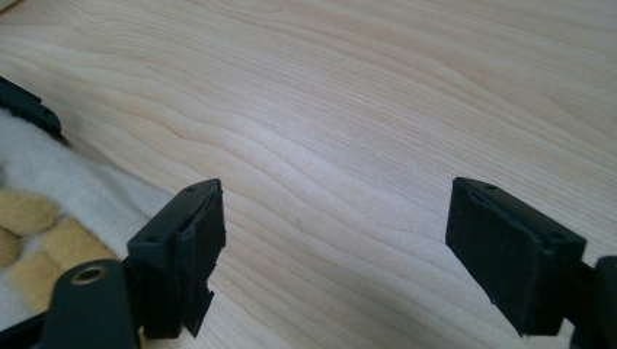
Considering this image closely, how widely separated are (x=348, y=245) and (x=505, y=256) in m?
0.085

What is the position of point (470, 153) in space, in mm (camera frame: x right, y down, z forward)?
(86, -11, 167)

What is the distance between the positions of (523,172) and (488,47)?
0.091 meters

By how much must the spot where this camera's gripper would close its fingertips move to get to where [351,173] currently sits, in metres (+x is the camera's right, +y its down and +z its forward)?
(0.014, -0.007, 0.057)

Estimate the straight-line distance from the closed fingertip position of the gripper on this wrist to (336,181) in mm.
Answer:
57

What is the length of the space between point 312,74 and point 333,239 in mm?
111

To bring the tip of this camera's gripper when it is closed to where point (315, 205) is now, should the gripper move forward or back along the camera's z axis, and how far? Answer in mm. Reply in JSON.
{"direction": "forward", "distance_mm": 51}

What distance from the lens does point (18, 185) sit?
0.502ft

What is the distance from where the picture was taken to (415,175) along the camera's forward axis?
0.541ft

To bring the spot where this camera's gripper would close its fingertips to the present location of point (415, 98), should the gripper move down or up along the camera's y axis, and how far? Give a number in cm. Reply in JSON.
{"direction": "up", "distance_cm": 5.2}

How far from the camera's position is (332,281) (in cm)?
14.5

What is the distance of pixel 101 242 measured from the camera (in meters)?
0.137

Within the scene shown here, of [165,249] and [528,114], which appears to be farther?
[528,114]

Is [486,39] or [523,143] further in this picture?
[486,39]

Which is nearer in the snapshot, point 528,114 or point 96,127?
point 528,114

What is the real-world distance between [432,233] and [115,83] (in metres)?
0.234

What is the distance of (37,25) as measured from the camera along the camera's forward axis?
0.923 ft

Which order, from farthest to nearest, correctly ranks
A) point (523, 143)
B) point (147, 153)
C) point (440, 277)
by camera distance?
point (147, 153)
point (523, 143)
point (440, 277)

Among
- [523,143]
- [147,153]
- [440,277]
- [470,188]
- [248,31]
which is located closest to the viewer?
[470,188]

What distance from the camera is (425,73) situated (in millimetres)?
197

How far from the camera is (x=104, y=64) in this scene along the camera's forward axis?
0.792 feet

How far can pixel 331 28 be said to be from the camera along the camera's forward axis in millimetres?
228

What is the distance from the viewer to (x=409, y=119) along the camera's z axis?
18.2 centimetres

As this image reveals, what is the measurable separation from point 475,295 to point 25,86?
13.00 inches

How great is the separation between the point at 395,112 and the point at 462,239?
4.33 inches

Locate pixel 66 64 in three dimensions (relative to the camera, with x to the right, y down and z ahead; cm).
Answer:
(-19.1, -8.7, 24.8)

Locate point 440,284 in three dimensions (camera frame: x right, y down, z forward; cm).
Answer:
(5.8, 4.9, 13.9)
